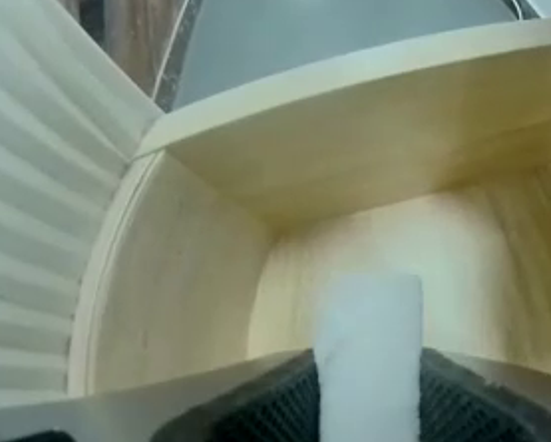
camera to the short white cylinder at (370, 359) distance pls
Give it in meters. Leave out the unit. 0.094
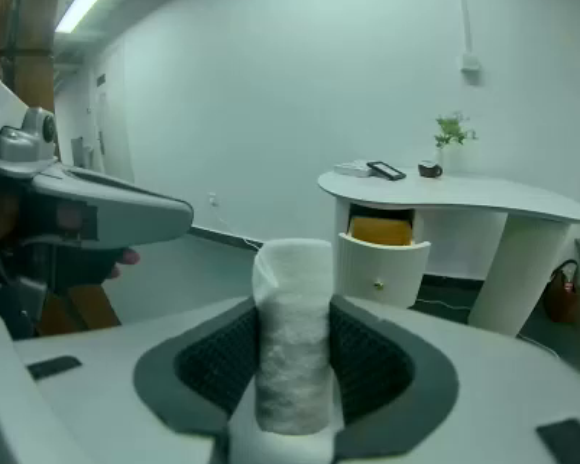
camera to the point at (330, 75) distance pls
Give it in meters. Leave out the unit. 1.014
